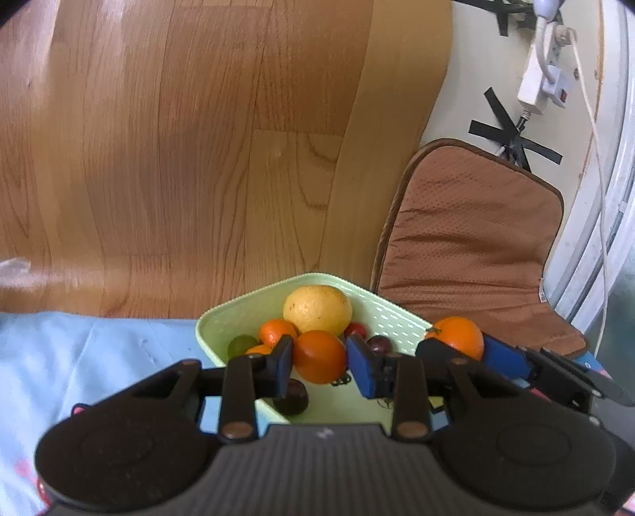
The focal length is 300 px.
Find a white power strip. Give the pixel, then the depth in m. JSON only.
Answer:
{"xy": [540, 79], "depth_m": 0.231}

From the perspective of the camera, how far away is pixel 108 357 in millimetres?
217

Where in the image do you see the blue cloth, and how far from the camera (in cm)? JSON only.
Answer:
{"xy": [79, 349], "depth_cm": 21.1}

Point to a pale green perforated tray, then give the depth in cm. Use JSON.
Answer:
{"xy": [397, 318], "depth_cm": 28.7}

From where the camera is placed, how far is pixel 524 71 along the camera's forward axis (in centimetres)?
25.4

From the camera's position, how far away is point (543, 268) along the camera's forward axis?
469mm

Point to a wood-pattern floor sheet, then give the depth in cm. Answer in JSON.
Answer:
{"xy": [179, 159], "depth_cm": 24.3}

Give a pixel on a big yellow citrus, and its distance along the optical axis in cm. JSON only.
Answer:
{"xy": [318, 308], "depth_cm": 26.2}

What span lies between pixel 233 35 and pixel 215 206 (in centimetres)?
17.3

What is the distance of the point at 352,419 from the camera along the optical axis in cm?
22.0

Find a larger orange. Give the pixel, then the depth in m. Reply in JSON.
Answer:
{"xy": [458, 335], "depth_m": 0.158}

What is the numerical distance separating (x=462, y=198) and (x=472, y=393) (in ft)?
1.044

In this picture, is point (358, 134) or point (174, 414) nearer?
point (174, 414)

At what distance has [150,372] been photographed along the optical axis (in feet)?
0.721

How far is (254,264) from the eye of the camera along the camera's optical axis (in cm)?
33.8

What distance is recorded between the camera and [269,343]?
0.810 feet

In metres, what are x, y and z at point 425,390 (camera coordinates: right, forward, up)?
(0.030, 0.078, -0.034)

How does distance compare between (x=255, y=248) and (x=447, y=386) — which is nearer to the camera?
(x=447, y=386)

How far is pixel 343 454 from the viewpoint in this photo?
50 millimetres

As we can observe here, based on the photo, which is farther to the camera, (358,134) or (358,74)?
(358,134)

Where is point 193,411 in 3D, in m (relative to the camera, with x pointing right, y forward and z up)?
(-0.039, 0.075, -0.041)

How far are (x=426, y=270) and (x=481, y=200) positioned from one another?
0.395ft

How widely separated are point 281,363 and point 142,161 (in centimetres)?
24.4
